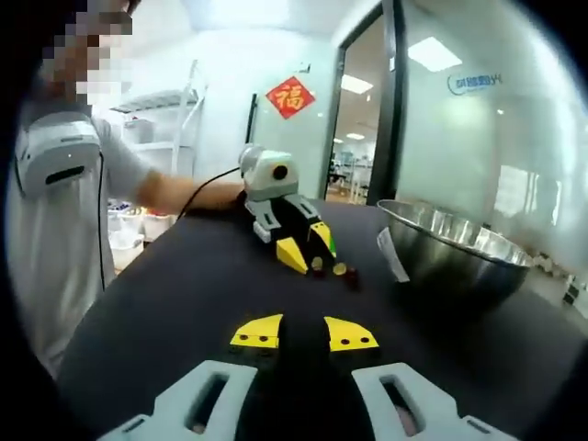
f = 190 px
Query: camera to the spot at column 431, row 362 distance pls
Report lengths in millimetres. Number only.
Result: 97
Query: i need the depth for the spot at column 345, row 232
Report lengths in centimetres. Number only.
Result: 37.1
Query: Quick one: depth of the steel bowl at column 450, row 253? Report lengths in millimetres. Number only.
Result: 106
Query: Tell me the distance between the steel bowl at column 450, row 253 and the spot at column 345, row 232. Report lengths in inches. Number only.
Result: 10.4
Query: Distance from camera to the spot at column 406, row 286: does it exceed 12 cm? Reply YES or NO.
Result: YES.
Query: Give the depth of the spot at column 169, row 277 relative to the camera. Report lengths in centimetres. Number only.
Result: 15.5
